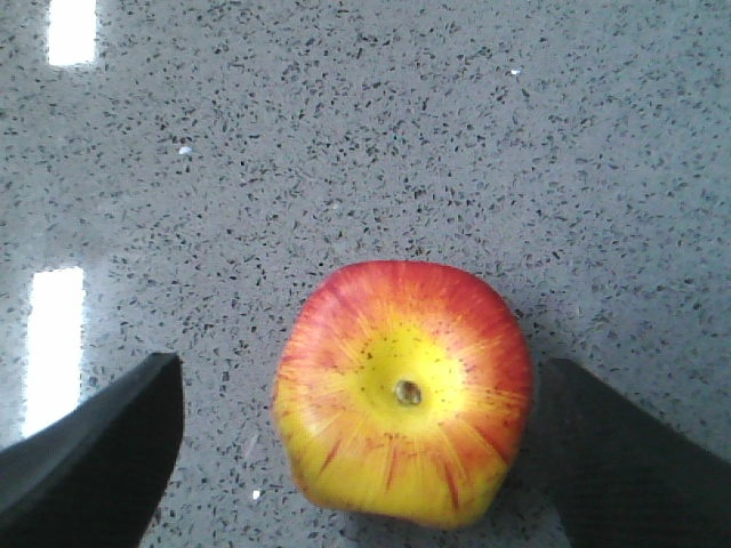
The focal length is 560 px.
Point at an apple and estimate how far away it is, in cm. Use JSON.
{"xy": [417, 440], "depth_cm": 12.2}
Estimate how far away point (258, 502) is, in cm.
18.1
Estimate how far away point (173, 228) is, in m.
0.208
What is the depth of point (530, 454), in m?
0.179
